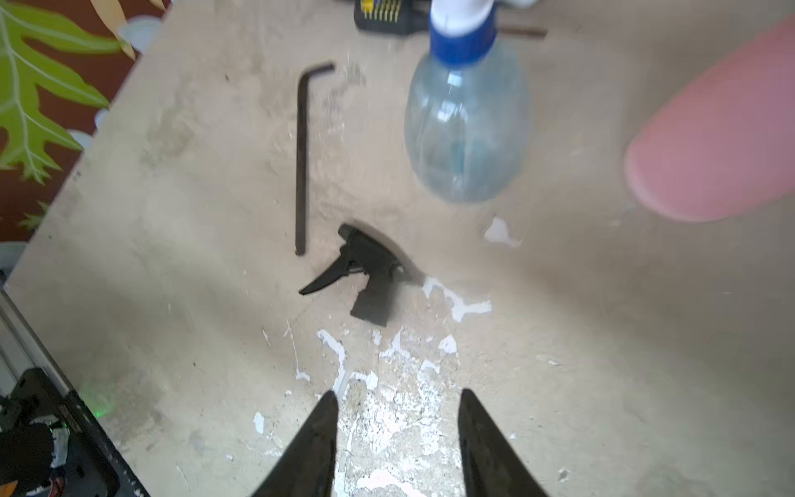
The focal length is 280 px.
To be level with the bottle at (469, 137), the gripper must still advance 11.6 centimetres.
